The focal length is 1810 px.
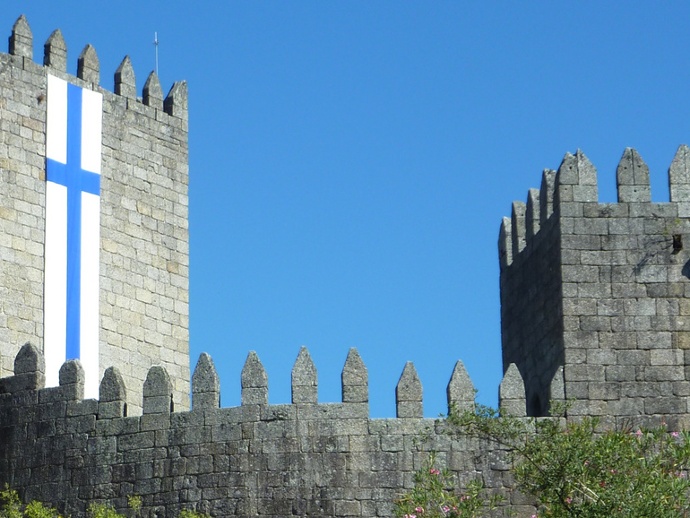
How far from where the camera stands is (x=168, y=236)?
99.5ft

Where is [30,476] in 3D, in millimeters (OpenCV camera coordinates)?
(-4230, 2927, 24217)

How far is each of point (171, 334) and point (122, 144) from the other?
10.7 feet

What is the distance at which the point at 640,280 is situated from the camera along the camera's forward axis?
23244 mm

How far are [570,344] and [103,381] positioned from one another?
248 inches

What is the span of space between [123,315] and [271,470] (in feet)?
23.1

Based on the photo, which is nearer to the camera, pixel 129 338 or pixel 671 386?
pixel 671 386

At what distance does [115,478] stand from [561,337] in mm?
6090

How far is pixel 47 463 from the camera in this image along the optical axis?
24.2 meters

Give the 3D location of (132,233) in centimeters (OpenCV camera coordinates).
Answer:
(-348, -42, 2958)

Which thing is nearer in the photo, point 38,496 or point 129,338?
point 38,496

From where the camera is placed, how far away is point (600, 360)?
22.9 m

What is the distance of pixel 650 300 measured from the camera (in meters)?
23.2

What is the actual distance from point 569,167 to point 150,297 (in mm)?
8800

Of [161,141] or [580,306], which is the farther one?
[161,141]

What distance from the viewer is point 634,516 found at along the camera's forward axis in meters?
15.3

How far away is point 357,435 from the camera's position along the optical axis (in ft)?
74.8

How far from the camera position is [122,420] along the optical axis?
78.4ft

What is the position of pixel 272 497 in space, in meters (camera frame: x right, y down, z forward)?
(-0.91, 3.00, 22.74)

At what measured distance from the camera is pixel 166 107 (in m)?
31.1

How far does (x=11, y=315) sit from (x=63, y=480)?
414cm
